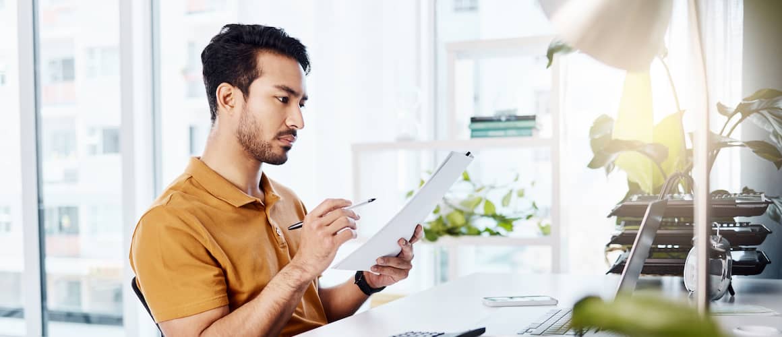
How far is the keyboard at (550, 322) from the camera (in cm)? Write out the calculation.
Edges: (517, 332), (575, 331)
Actual size across the line of sight ≈ 9.8 cm
Apparent size = √((575 - 517)² + (332 - 331)²) = 58 px
Focal length ≈ 680 px
Distance from the camera = focal length · actual size / apparent size = 680 · 9.8 / 58 = 114.9 cm
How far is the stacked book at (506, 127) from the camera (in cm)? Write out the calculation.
Edges: (468, 127), (536, 125)
Actual size across the line of sight ≈ 25.7 cm
Apparent size = √((536 - 468)² + (127 - 125)²) = 68 px
Distance from the camera = focal length · actual size / apparent size = 680 · 25.7 / 68 = 257.0 cm
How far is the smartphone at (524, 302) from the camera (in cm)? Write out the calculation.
Edges: (482, 302), (558, 300)
Actual size across the line of sight ≈ 15.8 cm
Apparent size = √((558 - 482)² + (302 - 300)²) = 76 px
Distance from the camera = focal length · actual size / apparent size = 680 · 15.8 / 76 = 141.4 cm
